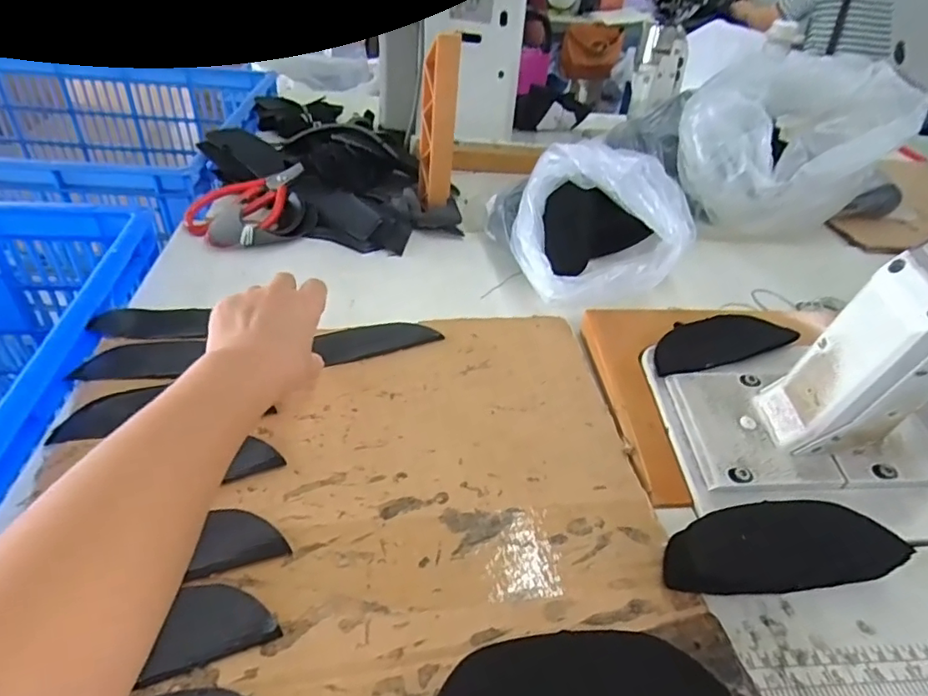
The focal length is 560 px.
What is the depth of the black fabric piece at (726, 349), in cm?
48.7
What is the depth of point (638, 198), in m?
0.499
